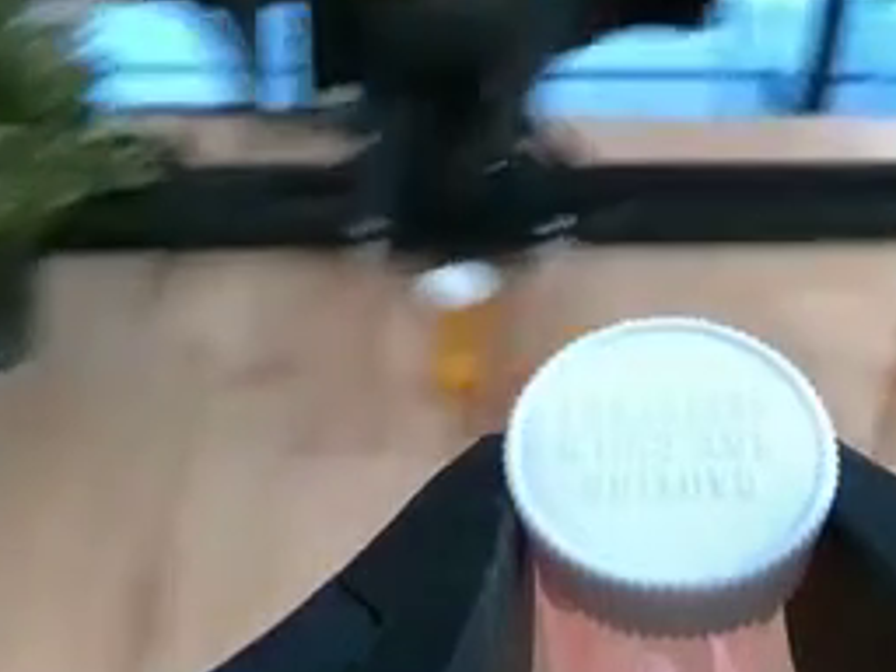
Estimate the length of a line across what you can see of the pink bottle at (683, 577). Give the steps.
Actual size: about 2.0 cm
Edge pixels: (522, 522), (780, 611)
Size in pixels = sqrt((780 - 522)^2 + (611 - 522)^2) = 273 px
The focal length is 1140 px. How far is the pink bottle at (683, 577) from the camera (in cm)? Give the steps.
Distance = focal length * actual size / size in pixels = 1140 * 2.0 / 273 = 8.4 cm
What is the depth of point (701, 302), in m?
0.64
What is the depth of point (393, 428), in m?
0.53
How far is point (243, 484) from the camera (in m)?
0.49
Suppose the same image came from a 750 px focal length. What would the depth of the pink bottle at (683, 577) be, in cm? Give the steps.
Distance = focal length * actual size / size in pixels = 750 * 2.0 / 273 = 5.5 cm
